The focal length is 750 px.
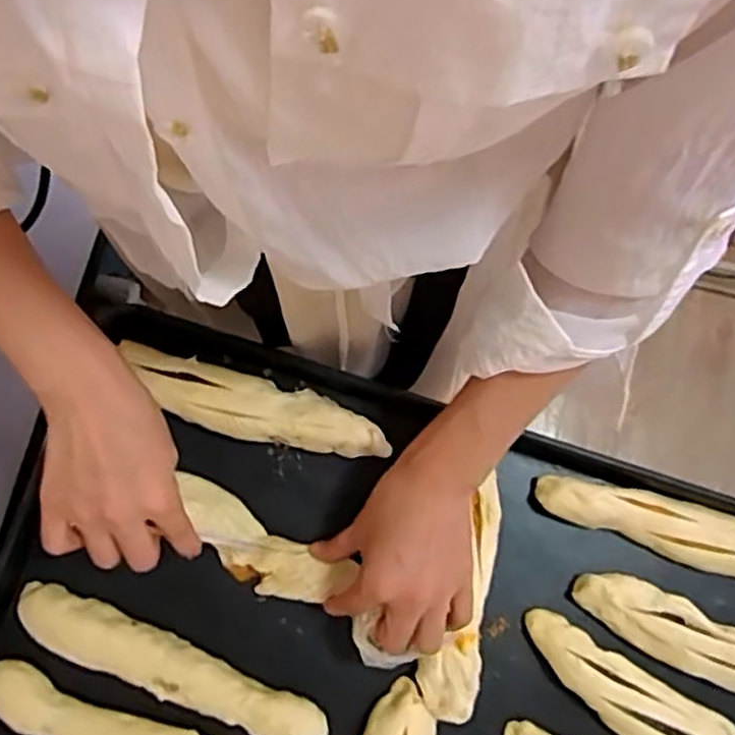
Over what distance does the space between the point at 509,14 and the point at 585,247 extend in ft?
0.596

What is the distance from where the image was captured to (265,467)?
1.812 ft

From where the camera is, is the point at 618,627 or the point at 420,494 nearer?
the point at 420,494

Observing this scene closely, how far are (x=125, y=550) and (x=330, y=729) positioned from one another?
0.206m

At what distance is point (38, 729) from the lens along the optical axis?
490 millimetres

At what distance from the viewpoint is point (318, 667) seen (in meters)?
0.529

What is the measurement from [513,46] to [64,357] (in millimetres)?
297

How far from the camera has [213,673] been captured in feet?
1.672

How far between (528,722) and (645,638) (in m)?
0.098

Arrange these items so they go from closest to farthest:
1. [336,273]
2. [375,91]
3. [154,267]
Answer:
[375,91]
[336,273]
[154,267]

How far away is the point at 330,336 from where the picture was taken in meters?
0.536

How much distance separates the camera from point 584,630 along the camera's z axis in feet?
1.739

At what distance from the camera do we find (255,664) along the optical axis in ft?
1.718

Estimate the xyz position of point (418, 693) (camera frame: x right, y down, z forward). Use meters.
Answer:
(0.034, 0.222, 0.516)

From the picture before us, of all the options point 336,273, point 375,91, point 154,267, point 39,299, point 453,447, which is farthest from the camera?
point 154,267

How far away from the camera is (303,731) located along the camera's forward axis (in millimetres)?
505

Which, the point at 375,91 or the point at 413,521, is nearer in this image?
the point at 375,91

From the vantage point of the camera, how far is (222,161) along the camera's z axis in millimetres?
272

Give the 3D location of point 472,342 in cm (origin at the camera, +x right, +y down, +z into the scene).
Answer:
(5.8, -1.4, 41.8)

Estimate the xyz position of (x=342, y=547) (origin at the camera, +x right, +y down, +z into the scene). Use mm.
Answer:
(-18, 121, 506)

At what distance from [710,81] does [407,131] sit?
9.9 cm

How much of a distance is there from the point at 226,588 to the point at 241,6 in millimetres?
433

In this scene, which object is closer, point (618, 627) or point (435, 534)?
point (435, 534)
